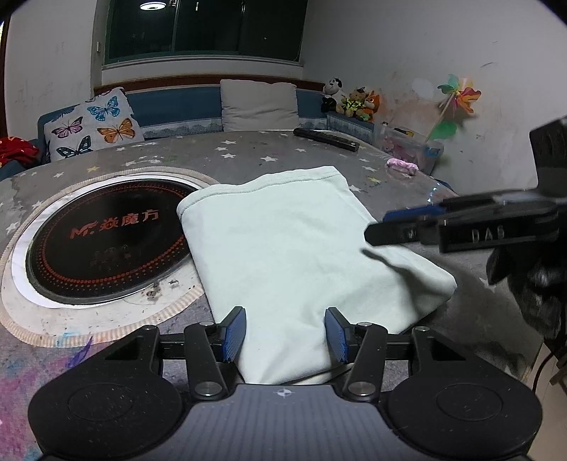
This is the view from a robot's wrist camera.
Guess how far point 159,125 is from the lens. (Unit: inches) -> 59.2
How far into the scene is point 266,326, counting from the camera? (Unit: inches) -> 6.0
what's the real distance point 213,174 to point 469,132
(Unit: inches) -> 61.4
